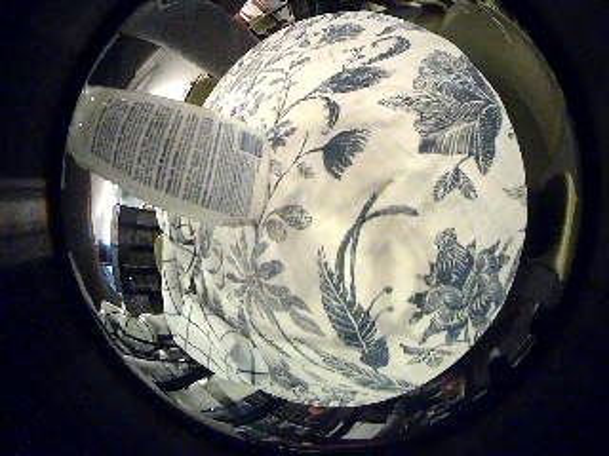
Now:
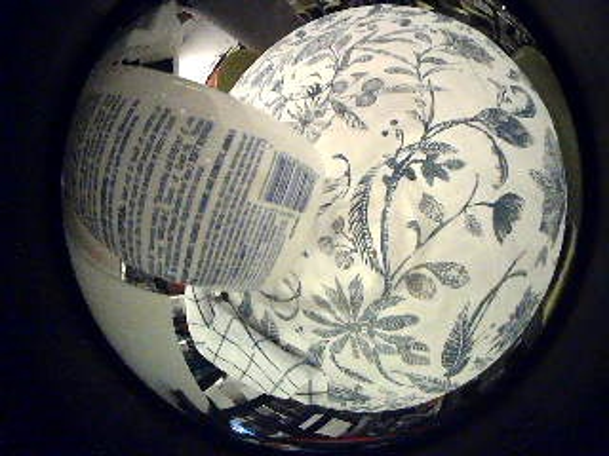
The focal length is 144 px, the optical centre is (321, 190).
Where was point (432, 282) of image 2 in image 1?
[282, 225]
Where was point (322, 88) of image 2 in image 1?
[237, 109]
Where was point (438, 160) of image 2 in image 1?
[280, 134]
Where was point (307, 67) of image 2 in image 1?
[234, 94]
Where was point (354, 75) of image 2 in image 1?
[253, 93]
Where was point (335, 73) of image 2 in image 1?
[245, 95]
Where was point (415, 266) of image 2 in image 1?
[269, 213]
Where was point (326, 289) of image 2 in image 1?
[232, 248]
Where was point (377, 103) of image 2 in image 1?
[258, 110]
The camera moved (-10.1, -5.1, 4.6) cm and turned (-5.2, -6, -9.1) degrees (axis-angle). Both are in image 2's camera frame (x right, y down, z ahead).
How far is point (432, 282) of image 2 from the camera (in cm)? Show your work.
Match in image 1: (282, 225)
Lens distortion: too large to triangulate
Depth: about 7.3 cm
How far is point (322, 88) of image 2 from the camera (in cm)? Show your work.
Match in image 1: (237, 109)
Lens distortion: too large to triangulate
Depth: about 15.9 cm
